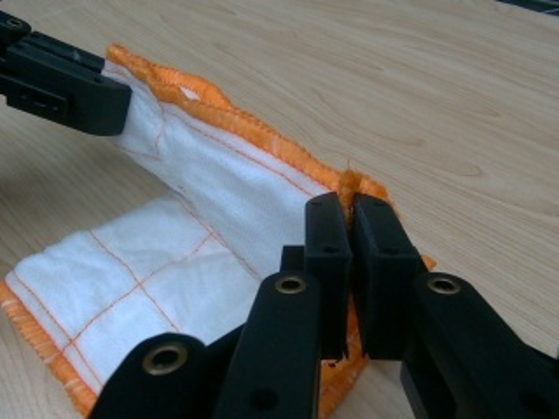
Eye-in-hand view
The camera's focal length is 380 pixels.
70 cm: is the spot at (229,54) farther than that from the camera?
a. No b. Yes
a. No
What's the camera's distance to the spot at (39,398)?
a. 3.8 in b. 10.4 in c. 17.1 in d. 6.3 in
d. 6.3 in
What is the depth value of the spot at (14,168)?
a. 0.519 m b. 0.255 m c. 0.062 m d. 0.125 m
b. 0.255 m
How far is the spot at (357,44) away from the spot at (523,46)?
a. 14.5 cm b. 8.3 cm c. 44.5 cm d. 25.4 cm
a. 14.5 cm
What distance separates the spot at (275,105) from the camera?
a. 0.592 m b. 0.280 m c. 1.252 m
b. 0.280 m
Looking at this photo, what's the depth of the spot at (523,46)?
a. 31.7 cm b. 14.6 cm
a. 31.7 cm
